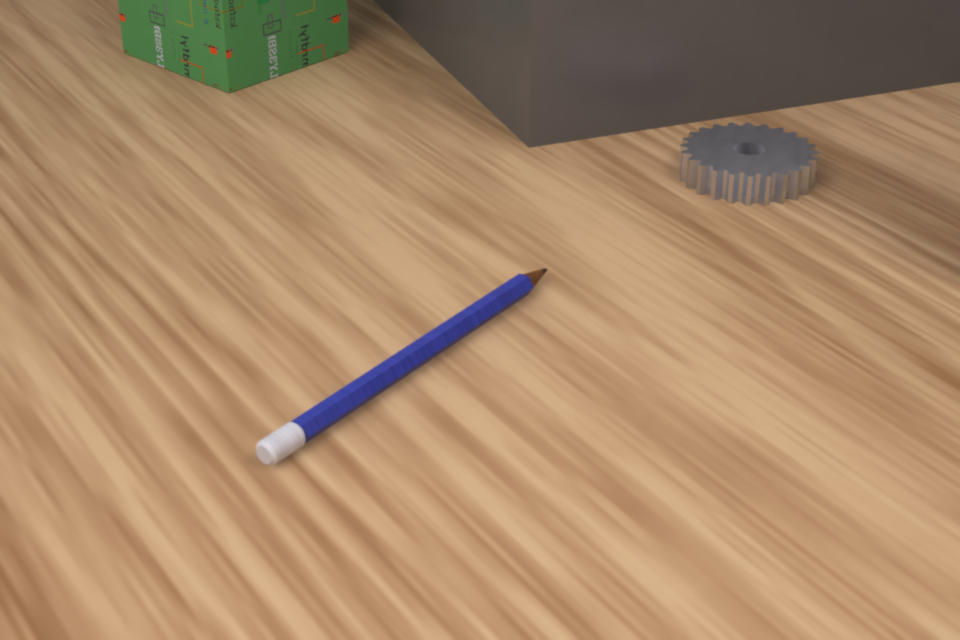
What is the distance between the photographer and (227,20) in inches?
25.71

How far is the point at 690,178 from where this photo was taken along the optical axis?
0.585m

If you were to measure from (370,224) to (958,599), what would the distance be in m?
0.254

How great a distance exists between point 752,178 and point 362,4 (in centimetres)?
27.2

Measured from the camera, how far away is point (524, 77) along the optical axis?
61.1 cm

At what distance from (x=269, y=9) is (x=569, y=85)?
139 millimetres

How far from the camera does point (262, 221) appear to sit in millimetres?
562

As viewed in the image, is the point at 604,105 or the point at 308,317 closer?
the point at 308,317

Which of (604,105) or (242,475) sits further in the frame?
(604,105)

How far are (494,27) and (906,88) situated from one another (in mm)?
179

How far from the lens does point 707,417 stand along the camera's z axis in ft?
1.486

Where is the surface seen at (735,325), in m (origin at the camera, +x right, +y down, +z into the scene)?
(0.079, 0.002, 0.499)

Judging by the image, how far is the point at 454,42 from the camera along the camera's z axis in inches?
26.68

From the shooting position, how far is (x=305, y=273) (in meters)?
0.528

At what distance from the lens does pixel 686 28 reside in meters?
0.621

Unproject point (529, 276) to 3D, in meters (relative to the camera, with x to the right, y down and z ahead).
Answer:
(0.016, -0.014, 0.513)

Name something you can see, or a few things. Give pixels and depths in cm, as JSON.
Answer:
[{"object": "gear", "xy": [748, 164], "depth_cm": 57.8}]

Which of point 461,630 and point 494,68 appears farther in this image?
point 494,68
